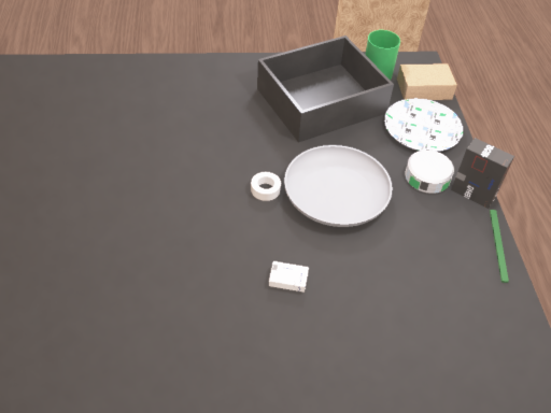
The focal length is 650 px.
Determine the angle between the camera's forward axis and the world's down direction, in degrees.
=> 41°
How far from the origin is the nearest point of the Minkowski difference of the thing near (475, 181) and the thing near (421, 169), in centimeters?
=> 0.7 cm
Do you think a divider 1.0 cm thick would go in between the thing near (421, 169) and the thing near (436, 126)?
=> Yes
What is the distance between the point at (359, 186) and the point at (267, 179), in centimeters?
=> 17.1 cm
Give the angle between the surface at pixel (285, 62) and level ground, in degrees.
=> 90°
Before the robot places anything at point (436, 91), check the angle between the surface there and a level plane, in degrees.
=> 90°
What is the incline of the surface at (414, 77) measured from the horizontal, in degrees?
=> 0°
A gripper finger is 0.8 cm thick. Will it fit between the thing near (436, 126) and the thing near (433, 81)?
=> Yes
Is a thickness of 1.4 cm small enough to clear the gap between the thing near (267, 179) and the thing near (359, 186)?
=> No
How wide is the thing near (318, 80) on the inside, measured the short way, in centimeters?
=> 16.8 cm
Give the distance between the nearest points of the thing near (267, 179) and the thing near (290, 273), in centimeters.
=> 14.6 cm
